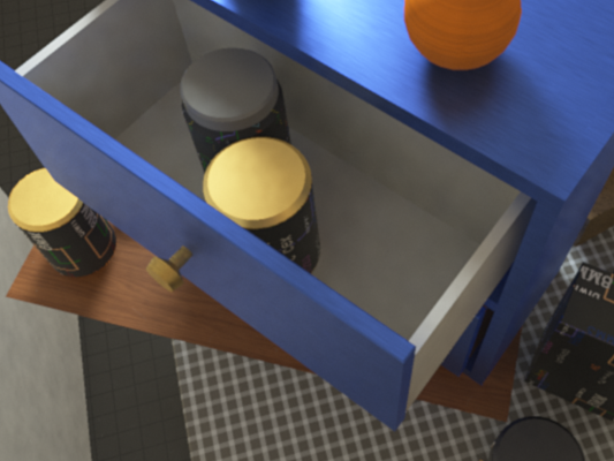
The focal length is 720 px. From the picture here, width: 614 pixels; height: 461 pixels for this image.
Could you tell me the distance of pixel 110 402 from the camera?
5.124ft

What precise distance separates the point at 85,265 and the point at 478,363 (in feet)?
1.38

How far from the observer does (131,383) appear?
1579 mm

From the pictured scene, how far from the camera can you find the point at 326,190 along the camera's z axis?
24.09 inches

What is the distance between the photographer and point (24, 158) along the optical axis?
1897 millimetres

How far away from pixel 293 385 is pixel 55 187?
0.30 meters

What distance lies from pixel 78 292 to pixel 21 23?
160.4cm

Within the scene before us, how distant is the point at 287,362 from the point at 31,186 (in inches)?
12.09

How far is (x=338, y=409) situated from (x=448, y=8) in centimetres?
43.3

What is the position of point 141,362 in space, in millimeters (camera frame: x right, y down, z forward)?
(-360, 288, 1600)

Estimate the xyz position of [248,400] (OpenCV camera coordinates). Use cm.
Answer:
(-5.8, 16.9, 72.0)

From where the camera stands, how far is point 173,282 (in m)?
0.49

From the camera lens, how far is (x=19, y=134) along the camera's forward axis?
6.356 ft

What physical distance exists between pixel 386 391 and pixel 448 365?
10.44 inches

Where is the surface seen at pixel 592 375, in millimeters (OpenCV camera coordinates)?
(253, 128, 616)

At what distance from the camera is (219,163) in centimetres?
49.9

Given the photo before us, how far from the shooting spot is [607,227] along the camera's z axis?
2.540ft

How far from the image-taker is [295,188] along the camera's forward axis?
1.589 feet
